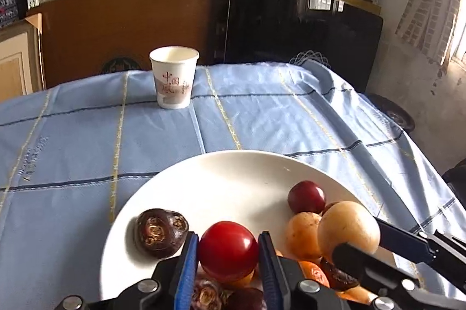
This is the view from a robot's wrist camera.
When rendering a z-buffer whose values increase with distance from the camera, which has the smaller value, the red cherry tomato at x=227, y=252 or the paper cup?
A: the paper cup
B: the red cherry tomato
B

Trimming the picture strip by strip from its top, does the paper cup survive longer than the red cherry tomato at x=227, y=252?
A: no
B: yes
A

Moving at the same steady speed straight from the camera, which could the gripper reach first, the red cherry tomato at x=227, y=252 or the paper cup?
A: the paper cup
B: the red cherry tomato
B

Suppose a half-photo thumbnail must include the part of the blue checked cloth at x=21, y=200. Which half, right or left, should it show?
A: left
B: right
A

